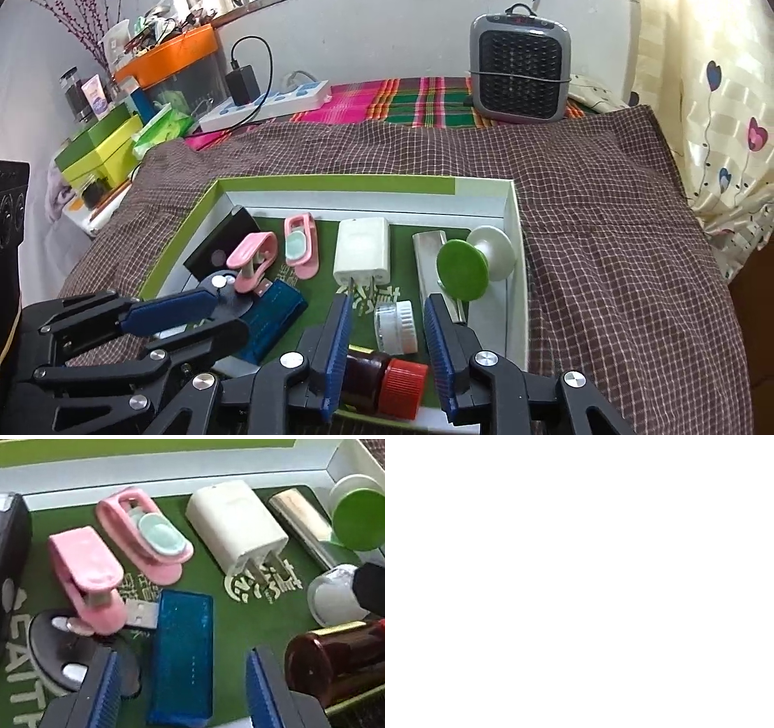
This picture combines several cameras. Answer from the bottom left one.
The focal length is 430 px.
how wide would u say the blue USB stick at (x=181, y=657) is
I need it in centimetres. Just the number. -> 2.2
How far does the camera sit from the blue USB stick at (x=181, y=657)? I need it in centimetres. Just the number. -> 14.9
